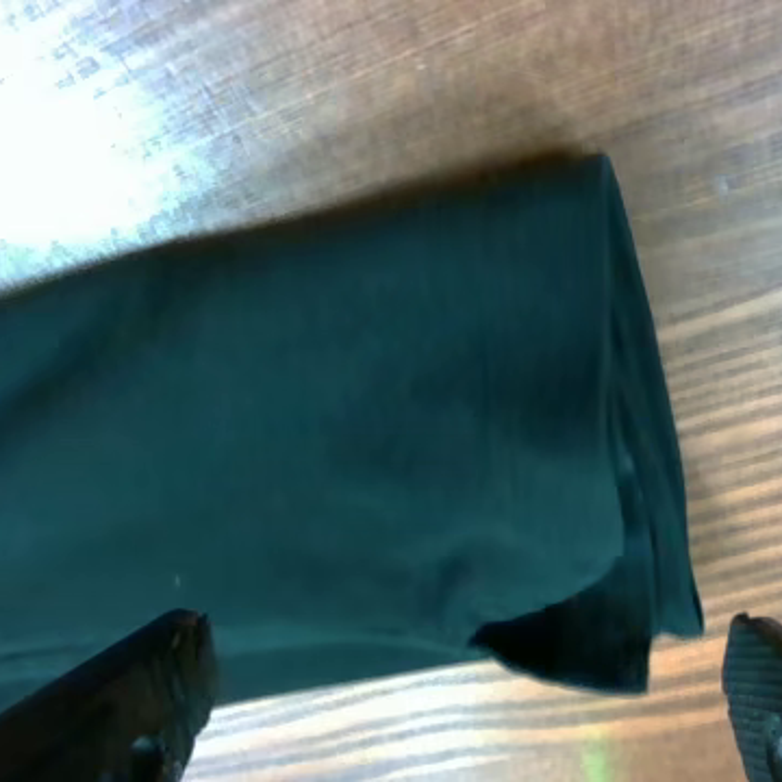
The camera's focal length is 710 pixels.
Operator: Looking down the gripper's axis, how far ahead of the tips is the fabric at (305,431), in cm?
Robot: 7.8
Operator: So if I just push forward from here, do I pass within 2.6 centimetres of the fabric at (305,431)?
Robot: no
